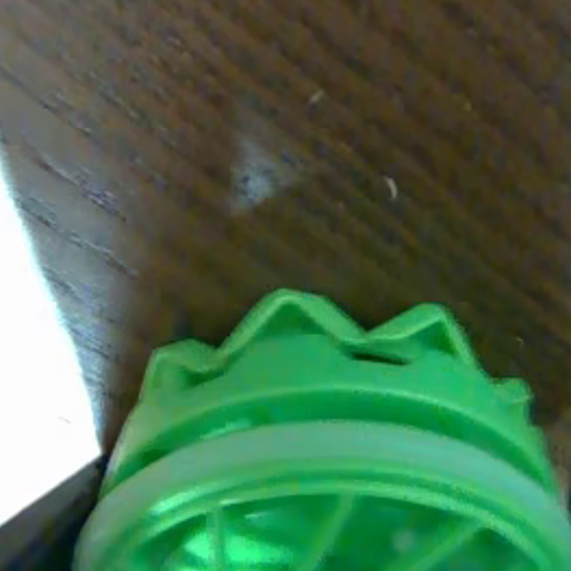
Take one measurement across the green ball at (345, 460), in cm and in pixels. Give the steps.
True span ~ 4.6 cm
Edges: (111, 460), (548, 460)
Apparent span = 548 - 111 = 437 px
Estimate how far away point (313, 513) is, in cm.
6.9
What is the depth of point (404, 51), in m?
0.063
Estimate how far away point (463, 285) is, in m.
0.079
